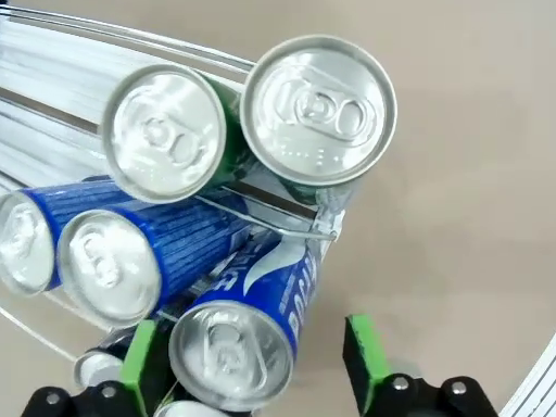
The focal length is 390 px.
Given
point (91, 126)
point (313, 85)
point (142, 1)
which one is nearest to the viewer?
point (313, 85)

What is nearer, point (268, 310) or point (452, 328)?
point (268, 310)

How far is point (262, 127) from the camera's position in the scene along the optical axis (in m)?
0.127

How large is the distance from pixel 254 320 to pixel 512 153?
224mm

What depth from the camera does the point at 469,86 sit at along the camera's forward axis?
24.6 cm

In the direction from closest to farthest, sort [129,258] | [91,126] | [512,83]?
[129,258] → [512,83] → [91,126]

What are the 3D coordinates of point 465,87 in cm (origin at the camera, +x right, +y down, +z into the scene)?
(13.4, -8.5, 24.6)

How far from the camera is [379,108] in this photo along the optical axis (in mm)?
124

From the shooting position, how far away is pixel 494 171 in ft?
0.832

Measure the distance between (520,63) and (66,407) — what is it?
0.324 metres

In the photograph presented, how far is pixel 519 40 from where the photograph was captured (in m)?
0.232

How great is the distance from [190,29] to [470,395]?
0.281m

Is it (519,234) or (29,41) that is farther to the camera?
(29,41)

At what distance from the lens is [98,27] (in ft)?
0.901

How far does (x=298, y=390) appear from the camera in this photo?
0.308 m

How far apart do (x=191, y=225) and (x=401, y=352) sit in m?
0.208

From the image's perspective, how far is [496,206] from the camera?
0.846 ft

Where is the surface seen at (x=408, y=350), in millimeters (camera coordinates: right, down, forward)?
(106, 113, 287)

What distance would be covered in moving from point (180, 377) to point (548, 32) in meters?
0.332

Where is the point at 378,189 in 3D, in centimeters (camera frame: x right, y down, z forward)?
(7.1, -1.3, 26.9)

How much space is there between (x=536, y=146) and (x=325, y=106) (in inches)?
8.50

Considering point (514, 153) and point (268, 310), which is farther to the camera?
point (514, 153)

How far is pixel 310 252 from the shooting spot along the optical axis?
0.848ft
